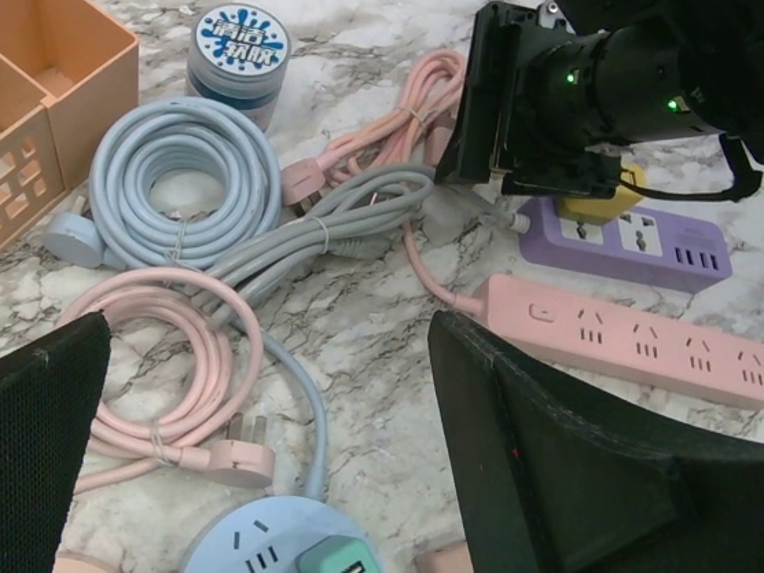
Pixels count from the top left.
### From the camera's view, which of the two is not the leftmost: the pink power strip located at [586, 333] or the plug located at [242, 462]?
The pink power strip

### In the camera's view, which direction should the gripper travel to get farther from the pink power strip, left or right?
Left

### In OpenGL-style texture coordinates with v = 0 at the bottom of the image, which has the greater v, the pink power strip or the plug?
The pink power strip

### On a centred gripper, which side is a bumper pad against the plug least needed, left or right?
Right

